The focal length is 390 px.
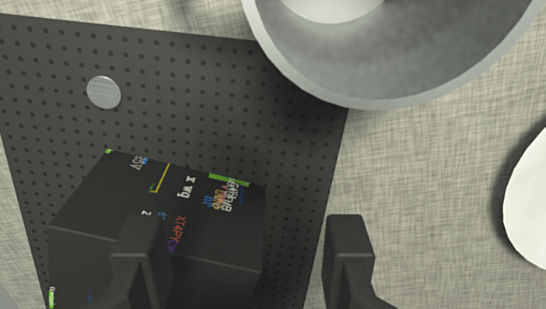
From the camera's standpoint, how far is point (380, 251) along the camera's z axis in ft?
0.881

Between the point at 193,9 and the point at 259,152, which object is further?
the point at 259,152

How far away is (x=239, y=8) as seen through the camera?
0.192 metres

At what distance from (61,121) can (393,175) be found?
7.83 inches

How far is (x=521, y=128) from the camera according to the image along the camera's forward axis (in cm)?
22.3

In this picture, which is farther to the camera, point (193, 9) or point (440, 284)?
point (440, 284)

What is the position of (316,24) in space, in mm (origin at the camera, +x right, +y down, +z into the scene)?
(21, -61, 185)

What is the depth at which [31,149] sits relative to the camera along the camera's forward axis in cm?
23.1

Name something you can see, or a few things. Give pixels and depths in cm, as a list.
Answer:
- coin (104, 92): 21.0 cm

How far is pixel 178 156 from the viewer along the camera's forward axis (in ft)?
0.762

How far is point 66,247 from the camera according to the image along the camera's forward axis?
6.83 inches

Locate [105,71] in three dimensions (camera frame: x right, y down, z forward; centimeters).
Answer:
(-9.0, -4.4, 20.7)

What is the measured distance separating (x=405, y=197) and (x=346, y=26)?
0.387ft

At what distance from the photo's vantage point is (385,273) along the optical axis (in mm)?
279

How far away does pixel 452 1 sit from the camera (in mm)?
128

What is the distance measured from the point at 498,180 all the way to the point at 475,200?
18 mm

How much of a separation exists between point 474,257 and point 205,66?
0.219 metres
